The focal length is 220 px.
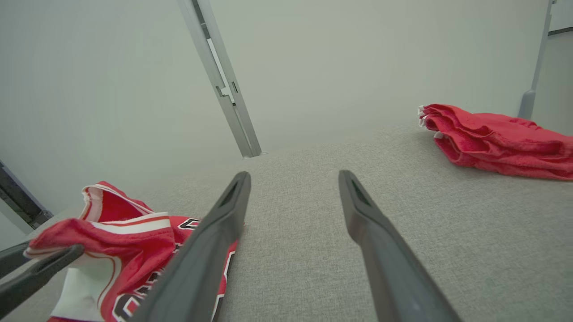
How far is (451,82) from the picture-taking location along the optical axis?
699mm

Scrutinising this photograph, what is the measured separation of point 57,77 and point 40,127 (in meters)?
0.23

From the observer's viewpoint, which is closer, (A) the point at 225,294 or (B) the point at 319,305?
(B) the point at 319,305

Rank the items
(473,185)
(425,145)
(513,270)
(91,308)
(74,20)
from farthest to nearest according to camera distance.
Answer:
(74,20), (425,145), (473,185), (91,308), (513,270)

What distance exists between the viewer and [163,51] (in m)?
0.66

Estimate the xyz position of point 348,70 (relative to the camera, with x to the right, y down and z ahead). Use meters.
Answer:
(0.196, -0.280, 0.686)

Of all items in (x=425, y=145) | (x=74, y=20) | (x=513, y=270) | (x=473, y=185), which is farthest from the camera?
(x=74, y=20)

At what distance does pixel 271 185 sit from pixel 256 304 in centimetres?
18.0

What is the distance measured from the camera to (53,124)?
0.77 meters

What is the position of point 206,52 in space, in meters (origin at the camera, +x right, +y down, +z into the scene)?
(-0.240, -0.328, 0.665)

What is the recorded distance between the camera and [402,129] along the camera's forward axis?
42.7 cm

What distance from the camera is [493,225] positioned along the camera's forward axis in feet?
0.68

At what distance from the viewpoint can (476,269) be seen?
180 millimetres

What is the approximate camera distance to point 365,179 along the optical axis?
312 millimetres

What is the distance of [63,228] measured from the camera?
177 millimetres

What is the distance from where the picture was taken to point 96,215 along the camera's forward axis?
263 millimetres

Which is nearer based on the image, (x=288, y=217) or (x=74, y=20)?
(x=288, y=217)

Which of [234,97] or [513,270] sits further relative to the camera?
[234,97]

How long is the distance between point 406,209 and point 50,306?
1.503 ft

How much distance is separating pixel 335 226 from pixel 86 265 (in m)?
0.26

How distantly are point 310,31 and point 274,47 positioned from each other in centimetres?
11.4

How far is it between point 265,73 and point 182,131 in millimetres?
361

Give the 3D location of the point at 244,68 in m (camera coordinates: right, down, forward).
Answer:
(-0.127, -0.286, 0.685)
